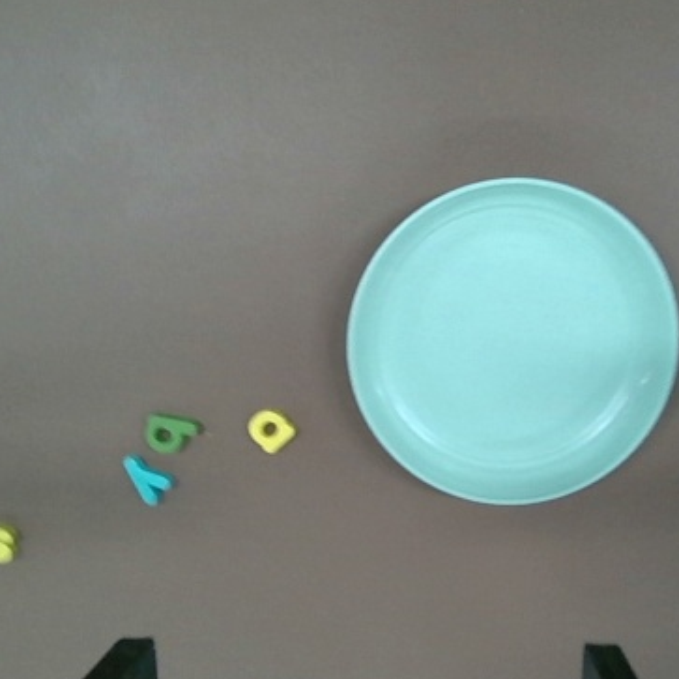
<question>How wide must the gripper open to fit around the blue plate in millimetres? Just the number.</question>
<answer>197</answer>
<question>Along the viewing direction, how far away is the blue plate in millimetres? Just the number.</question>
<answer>450</answer>
